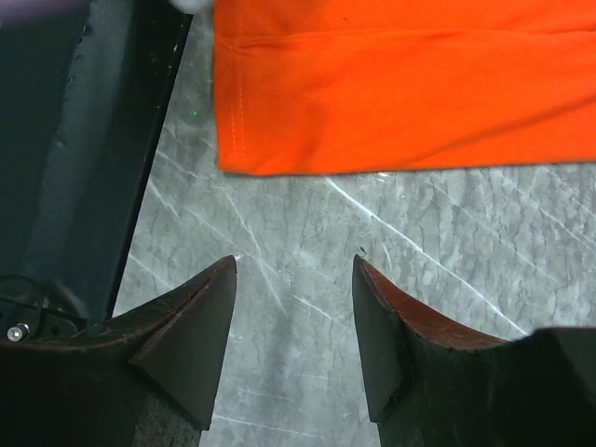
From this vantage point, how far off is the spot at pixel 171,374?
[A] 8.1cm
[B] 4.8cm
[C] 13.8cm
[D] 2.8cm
[A] 8.1cm
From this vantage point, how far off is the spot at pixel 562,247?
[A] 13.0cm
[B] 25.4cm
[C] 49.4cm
[B] 25.4cm
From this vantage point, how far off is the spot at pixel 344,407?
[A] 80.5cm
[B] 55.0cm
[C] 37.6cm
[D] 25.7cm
[D] 25.7cm
